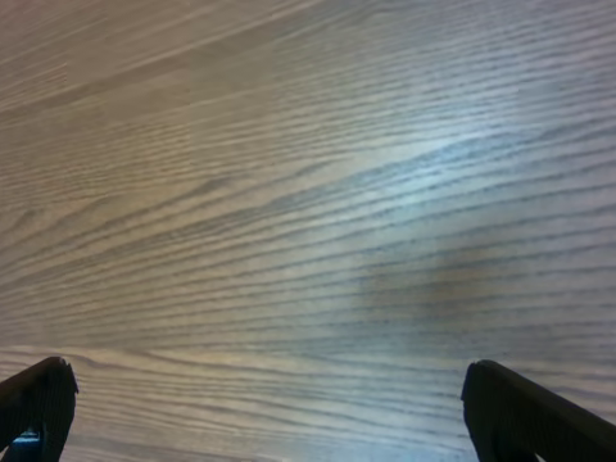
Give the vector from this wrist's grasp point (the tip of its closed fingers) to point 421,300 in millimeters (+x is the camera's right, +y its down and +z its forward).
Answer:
(74, 6, 153)

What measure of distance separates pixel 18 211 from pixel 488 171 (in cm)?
36.8

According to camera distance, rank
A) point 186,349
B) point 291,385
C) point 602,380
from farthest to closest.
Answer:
point 186,349 > point 291,385 > point 602,380

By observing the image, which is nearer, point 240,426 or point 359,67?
point 359,67

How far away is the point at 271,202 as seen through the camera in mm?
272

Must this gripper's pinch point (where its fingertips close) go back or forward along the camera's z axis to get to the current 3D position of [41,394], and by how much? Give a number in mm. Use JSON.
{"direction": "back", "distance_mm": 17}

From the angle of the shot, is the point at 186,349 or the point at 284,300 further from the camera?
the point at 186,349

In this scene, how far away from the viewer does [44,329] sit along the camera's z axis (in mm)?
337

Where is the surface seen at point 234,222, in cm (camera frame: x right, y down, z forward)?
(-5.1, -0.6, 28.1)

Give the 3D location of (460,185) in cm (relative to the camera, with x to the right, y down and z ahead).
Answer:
(8.3, -2.5, 23.9)

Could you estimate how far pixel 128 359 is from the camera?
12.22 inches

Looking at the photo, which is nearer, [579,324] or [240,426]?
[579,324]

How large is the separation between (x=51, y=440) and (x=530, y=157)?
0.239 meters

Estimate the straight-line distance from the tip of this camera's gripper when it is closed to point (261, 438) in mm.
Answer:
214

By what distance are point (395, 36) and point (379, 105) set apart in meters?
0.040

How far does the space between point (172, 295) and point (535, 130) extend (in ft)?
0.818

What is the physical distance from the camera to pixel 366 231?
25.5 centimetres

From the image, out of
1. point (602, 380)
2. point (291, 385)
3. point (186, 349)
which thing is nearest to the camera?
point (602, 380)

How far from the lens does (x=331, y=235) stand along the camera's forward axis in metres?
0.261

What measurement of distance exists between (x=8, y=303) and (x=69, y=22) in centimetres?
25.0

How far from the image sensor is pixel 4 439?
2.63 inches

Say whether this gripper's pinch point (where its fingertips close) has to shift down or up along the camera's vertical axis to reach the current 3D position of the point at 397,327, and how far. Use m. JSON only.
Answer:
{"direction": "down", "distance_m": 0.023}

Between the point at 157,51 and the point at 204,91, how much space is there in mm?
53

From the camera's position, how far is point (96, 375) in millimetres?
321

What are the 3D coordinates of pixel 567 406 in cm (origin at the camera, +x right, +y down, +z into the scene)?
(4.3, 2.9, 7.4)

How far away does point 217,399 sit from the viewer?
289mm

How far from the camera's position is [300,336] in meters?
0.269
